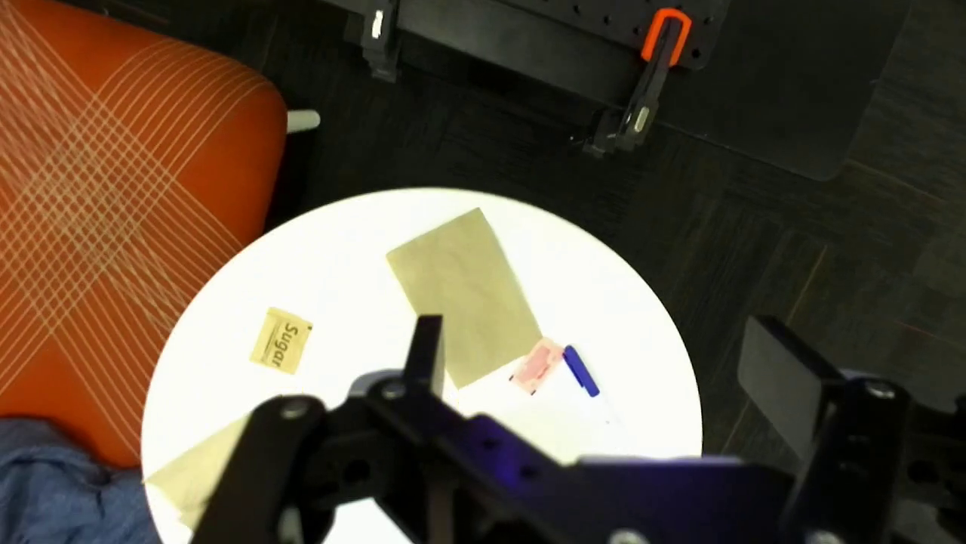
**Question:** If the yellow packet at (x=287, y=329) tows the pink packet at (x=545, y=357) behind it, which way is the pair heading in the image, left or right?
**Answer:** left

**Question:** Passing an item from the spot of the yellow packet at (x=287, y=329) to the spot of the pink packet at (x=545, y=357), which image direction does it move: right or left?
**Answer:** right

